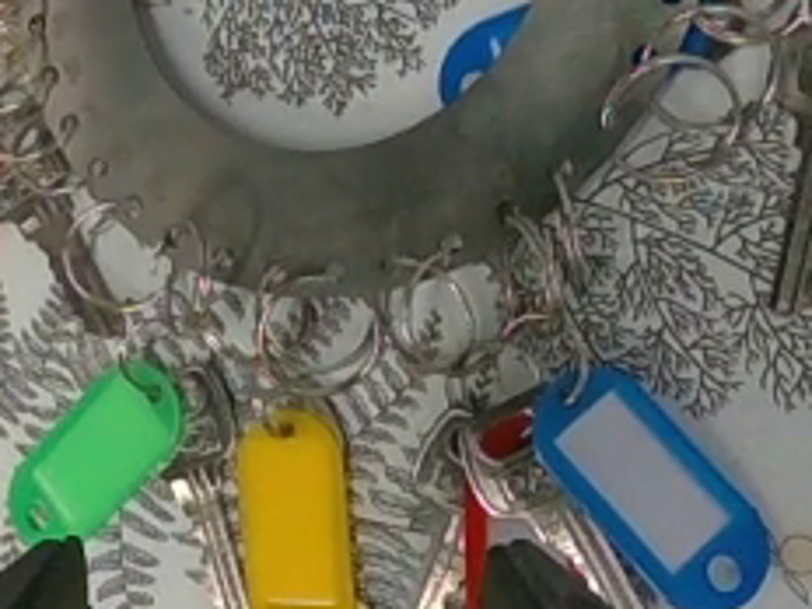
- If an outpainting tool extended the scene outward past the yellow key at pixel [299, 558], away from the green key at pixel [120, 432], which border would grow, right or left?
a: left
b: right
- b
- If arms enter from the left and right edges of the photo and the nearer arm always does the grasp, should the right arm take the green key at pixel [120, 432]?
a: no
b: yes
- a
